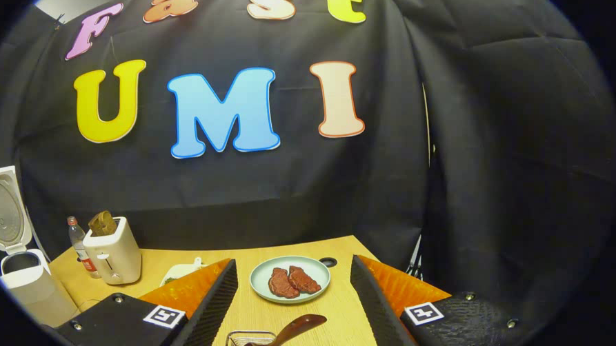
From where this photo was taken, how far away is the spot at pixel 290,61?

25.9 inches

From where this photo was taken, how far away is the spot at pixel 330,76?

27.0 inches

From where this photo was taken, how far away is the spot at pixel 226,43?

23.5 inches

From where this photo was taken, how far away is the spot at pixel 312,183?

27.6 inches

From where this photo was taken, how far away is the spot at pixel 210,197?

24.9 inches

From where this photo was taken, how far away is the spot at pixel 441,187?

26.0 inches

